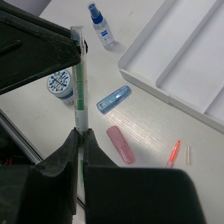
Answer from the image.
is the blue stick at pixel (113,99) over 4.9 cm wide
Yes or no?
No
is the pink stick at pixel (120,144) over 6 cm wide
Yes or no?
No
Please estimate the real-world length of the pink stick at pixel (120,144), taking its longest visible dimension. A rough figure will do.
9 cm
